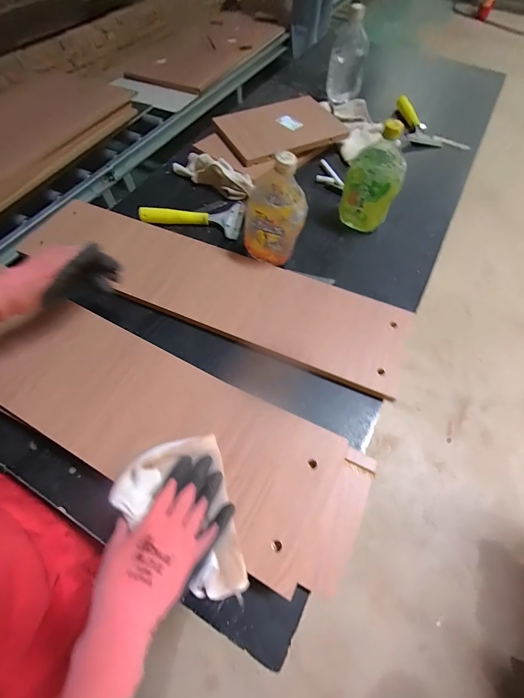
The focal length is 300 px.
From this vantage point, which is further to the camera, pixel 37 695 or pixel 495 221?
pixel 495 221

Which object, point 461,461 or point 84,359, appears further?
point 461,461

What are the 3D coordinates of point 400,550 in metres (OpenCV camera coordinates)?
(0.468, 0.680, 1.006)

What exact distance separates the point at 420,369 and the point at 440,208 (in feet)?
2.630

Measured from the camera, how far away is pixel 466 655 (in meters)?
0.895

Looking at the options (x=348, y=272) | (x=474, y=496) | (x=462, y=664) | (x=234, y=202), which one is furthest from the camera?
(x=474, y=496)

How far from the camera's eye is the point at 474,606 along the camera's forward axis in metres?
0.956

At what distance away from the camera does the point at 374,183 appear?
56.4 cm

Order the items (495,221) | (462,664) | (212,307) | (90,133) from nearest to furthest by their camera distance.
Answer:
(212,307), (462,664), (90,133), (495,221)

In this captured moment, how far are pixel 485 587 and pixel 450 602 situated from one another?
136mm

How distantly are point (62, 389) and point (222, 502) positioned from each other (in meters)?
0.263

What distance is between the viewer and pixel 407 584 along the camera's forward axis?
39.53 inches

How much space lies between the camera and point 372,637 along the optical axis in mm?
942

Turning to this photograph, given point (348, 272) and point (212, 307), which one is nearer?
point (212, 307)

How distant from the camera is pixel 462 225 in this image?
5.556 feet

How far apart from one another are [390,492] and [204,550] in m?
0.972

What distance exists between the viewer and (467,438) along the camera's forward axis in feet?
3.961

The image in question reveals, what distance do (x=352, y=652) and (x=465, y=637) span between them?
350 mm

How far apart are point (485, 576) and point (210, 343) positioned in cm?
124.5

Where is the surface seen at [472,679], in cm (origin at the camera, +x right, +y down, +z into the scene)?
(61.7, 96.7, 87.2)

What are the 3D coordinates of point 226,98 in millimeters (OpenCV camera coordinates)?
(-234, -1644, 1952)

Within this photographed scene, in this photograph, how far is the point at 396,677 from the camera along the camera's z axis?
88.2 centimetres

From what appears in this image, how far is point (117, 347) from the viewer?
16.81 inches
